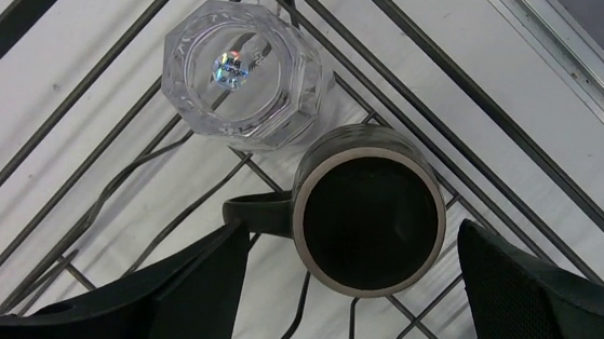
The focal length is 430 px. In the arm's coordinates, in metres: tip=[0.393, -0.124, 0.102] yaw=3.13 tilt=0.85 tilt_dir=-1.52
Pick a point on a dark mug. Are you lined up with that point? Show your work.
Dark mug: pixel (367, 220)
Where the gripper would land if lowered vertically: (350, 224)
Gap right in the picture ~ 0.006 m
Gap up in the picture ~ 0.002 m
Picture right, in the arm's axes = (cos(yaw), sin(yaw)) = (cos(3.13), sin(3.13)) = (-1.000, 0.012)
Picture up, in the arm's axes = (-sin(yaw), cos(yaw)) = (-0.012, -1.000)
Move = gap right * picture right + gap up * picture up = 0.006 * (-1.000, 0.012) + 0.002 * (-0.012, -1.000) = (-0.006, -0.002) m
Goal = tip + move = (0.393, -0.124) + (-0.006, -0.002) = (0.387, -0.126) m
Distance to move = sqrt((-0.006)**2 + (-0.002)**2) = 0.006 m
Lined up (within 0.02 m)? 0.006 < 0.02, so yes
